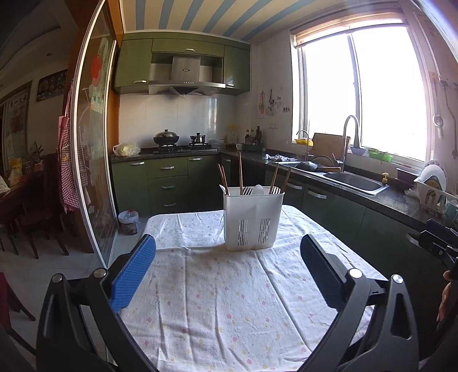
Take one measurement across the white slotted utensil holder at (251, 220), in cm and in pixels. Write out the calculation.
Physical size ≈ 13.9 cm
Edge pixels: (223, 217), (279, 219)
Apparent size = √((279 − 223)² + (219 − 217)²) = 56 px
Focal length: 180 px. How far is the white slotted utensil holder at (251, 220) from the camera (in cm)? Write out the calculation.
Depth = focal length × physical size / apparent size = 180 × 13.9 / 56 = 44.7 cm
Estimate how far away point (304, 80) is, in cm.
152.1
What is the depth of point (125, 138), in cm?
202.1
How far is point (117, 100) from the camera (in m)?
1.77
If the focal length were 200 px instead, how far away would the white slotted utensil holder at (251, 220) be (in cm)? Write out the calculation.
Depth = focal length × physical size / apparent size = 200 × 13.9 / 56 = 49.6 cm
